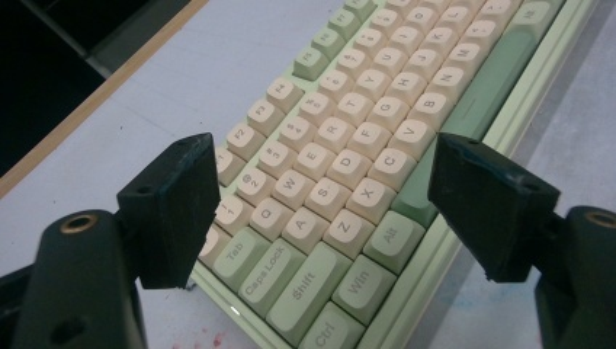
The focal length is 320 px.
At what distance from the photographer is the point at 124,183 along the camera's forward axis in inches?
10.34

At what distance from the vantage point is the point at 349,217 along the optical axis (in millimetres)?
140

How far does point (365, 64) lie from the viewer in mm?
187

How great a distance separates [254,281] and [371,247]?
0.053m

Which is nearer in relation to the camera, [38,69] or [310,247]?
[310,247]

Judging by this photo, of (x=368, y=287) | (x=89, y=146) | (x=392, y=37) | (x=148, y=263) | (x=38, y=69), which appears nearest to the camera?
(x=148, y=263)

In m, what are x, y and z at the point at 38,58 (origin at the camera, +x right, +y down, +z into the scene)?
(-1.096, -0.471, 1.271)

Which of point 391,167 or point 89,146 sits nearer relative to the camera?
point 391,167

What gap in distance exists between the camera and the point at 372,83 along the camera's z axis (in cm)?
17.6

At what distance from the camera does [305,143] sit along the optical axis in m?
0.173

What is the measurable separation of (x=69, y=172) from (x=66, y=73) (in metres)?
1.394

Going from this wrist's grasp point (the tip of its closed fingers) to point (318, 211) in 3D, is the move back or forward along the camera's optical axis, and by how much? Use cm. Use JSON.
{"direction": "forward", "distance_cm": 4.2}

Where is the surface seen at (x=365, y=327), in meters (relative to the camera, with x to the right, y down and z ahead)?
(0.022, 0.059, 0.122)

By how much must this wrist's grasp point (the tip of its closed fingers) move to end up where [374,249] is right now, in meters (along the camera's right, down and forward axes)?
(0.022, 0.035, 0.021)

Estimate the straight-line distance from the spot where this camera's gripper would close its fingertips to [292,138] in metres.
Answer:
0.067

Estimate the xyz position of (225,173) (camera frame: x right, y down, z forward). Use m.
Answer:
(-0.046, -0.001, 0.176)

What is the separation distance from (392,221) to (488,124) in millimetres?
69

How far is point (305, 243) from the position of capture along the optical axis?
0.465ft

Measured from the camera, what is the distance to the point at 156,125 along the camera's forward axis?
0.293 metres

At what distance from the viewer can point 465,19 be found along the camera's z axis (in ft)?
0.591

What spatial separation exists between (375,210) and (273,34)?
0.233m

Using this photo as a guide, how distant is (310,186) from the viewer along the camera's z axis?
0.521ft

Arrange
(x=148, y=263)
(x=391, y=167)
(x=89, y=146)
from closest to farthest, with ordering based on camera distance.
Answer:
(x=148, y=263)
(x=391, y=167)
(x=89, y=146)

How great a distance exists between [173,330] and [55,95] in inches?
64.77

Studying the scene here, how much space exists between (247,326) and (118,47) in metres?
1.665

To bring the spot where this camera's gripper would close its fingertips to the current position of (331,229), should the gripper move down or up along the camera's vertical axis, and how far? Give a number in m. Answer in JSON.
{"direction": "down", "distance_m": 0.029}
